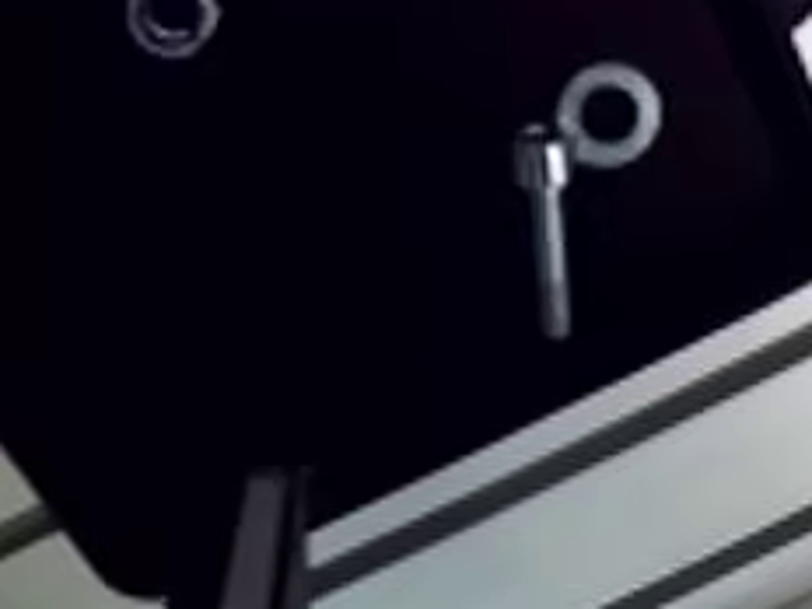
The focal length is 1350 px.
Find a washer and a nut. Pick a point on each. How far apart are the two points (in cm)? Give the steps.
Washer: pixel (607, 113), depth ≈ 29.0 cm
Nut: pixel (180, 12), depth ≈ 27.3 cm
Offset in the image plane ≈ 9.3 cm
Depth offset = 29.0 - 27.3 = 1.7 cm
Distance = √(offset in the image plane² + depth offset²) = √(9.3² + 1.7²) = 9.5 cm
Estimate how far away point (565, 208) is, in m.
0.297
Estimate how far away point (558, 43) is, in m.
0.283
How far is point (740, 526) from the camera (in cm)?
34.6
